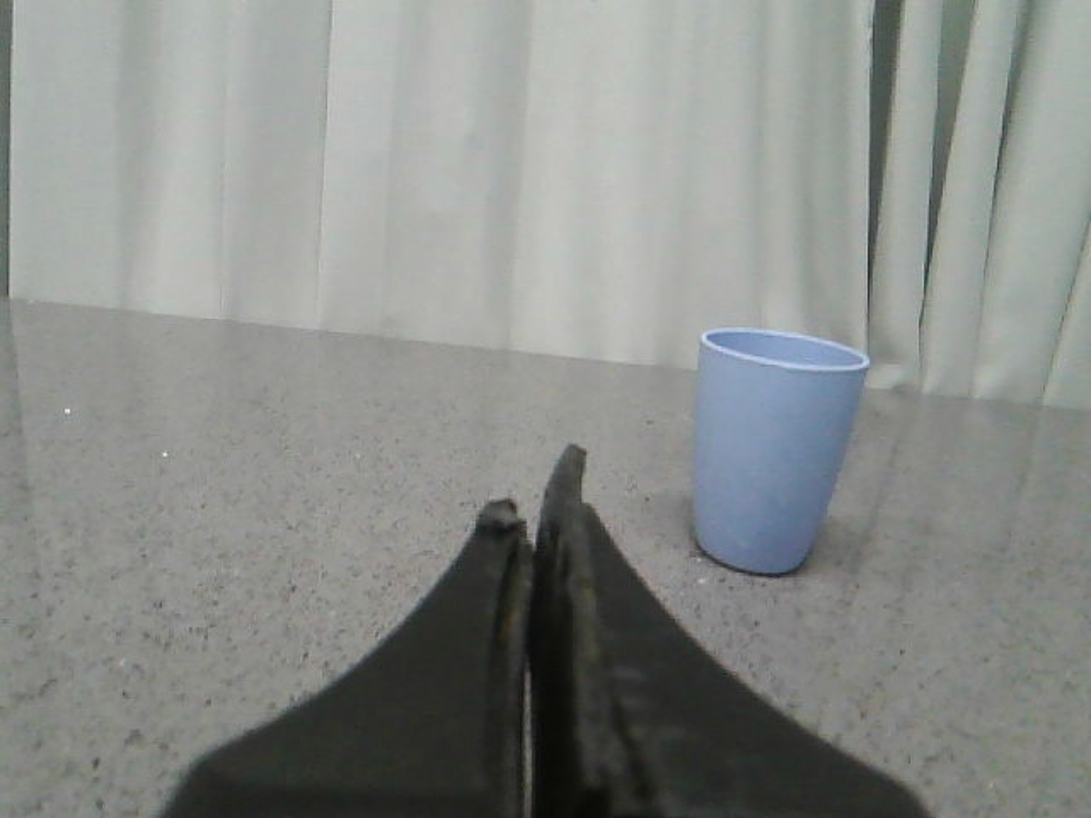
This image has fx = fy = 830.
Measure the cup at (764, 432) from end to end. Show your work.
Physical size: about 12.5 cm
Edges: (731, 567), (790, 332)
Size in pixels = sqrt((790 - 731)^2 + (567 - 332)^2) = 242 px
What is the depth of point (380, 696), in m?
0.069
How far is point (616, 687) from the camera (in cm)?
7.2
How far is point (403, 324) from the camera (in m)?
0.804
